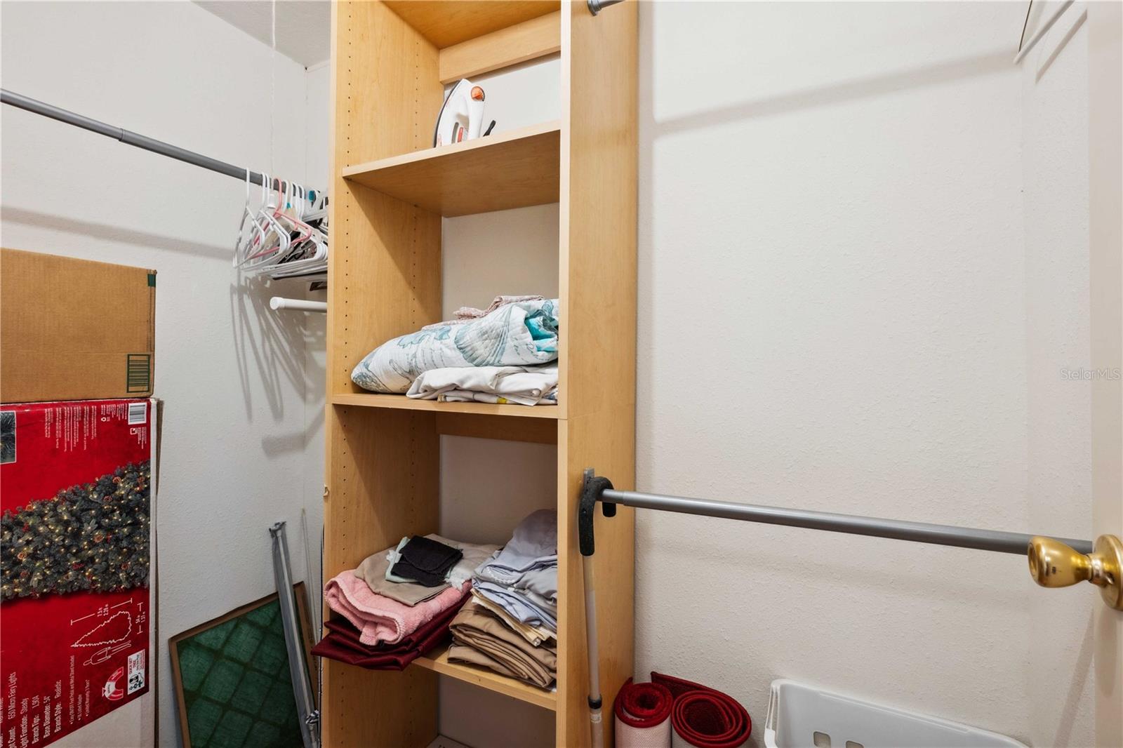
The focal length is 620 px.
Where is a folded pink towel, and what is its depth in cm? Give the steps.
Position in the image: (383, 609)
Opposite edges: (323, 598), (463, 598)
Span in pixels = 463 − 323 = 140 px
Actual span ≈ 36.4 cm
Depth = focal length × actual span ÷ span in pixels = 620 × 36.4 ÷ 140 = 161.2 cm
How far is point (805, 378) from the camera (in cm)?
165.8
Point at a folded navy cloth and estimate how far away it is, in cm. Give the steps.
Position in the image: (426, 561)
Opposite edges: (390, 570), (463, 556)
Span in pixels = √((463 − 390)² + (570 − 556)²) = 74 px
Actual span ≈ 21.5 cm
Depth = focal length × actual span ÷ span in pixels = 620 × 21.5 ÷ 74 = 180.1 cm
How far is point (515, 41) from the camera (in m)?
1.995
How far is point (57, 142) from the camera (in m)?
1.868
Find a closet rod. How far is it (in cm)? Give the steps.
Position in the image: (802, 520)
Opposite edges: (582, 497), (1089, 547)
Span in pixels = √((1089 − 582)² + (547 − 497)²) = 509 px
Actual span ≈ 106.2 cm
Depth = focal length × actual span ÷ span in pixels = 620 × 106.2 ÷ 509 = 129.4 cm
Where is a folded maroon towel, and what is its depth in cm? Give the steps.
Position in the image: (383, 652)
Opposite edges: (312, 652), (449, 636)
Span in pixels = √((449 − 312)² + (652 − 636)²) = 138 px
Actual span ≈ 35.4 cm
Depth = focal length × actual span ÷ span in pixels = 620 × 35.4 ÷ 138 = 159.0 cm
